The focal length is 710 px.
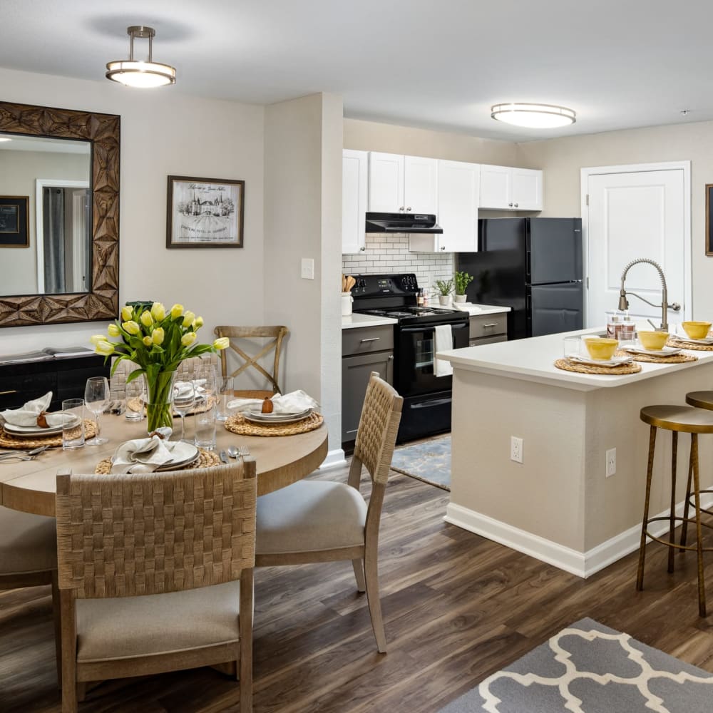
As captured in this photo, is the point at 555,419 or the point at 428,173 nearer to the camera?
the point at 555,419

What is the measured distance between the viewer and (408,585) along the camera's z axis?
2977 mm

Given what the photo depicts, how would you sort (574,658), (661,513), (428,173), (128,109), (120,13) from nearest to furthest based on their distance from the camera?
(574,658), (120,13), (661,513), (128,109), (428,173)

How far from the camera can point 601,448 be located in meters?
3.08

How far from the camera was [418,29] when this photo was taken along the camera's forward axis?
3.09m

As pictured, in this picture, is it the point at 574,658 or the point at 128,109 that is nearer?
the point at 574,658

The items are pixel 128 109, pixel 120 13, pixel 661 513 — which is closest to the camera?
pixel 120 13

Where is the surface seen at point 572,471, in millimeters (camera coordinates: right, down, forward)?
(932, 497, 3061)

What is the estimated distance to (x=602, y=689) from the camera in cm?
226

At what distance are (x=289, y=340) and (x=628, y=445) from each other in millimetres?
2344

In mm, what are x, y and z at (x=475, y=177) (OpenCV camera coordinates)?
(988, -1483, 5859)

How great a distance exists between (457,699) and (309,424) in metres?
1.03

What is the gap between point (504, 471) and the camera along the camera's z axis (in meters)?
3.36

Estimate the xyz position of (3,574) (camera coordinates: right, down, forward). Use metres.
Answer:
(-1.05, 0.65, 2.11)

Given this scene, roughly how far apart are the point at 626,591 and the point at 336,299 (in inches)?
95.8

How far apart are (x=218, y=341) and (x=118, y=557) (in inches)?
37.0

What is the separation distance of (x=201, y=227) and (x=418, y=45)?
6.23 feet

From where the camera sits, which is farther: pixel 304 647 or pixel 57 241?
pixel 57 241

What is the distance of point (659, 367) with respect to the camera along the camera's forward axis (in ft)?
10.3

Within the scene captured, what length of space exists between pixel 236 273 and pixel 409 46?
1997 mm

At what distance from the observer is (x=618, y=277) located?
604cm

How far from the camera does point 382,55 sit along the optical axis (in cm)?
351

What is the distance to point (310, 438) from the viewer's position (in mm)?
2453
